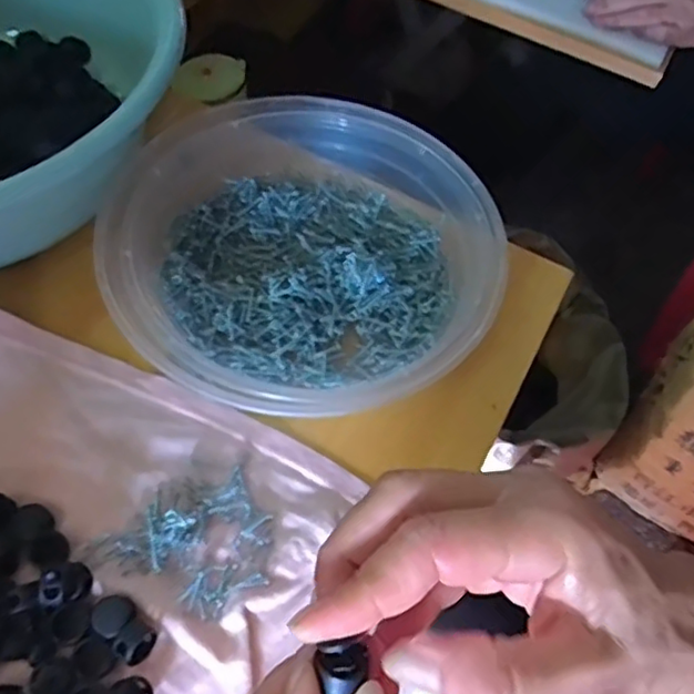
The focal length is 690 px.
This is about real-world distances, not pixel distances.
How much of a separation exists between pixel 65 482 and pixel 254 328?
0.123m

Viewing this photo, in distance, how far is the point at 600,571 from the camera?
0.654 feet

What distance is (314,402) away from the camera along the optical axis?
0.362 meters

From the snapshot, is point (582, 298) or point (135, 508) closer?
point (135, 508)

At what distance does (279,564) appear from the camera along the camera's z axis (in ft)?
1.065

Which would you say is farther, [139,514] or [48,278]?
[48,278]

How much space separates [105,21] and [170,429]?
1.002 ft

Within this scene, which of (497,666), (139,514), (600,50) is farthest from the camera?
(600,50)

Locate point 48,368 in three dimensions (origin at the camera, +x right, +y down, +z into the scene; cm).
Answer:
(-16.2, 1.2, 37.1)

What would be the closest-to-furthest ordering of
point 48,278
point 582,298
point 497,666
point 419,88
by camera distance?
point 497,666
point 48,278
point 582,298
point 419,88

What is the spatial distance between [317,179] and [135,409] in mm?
192

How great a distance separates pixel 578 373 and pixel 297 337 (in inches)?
22.47

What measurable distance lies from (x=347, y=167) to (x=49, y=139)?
0.598 feet

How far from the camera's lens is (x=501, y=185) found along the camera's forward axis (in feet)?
4.132

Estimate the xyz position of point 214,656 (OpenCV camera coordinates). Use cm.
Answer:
(-5.8, 13.5, 30.0)

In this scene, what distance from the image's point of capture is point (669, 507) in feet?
2.767

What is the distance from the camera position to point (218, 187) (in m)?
0.433

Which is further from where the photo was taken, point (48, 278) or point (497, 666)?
point (48, 278)

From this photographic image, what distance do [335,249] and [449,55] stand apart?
820 mm

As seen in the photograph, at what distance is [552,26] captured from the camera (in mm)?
658

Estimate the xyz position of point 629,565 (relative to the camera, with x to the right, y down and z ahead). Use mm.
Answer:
(84, 65, 205)

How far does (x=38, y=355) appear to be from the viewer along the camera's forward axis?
1.228 ft

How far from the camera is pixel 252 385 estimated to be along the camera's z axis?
366mm
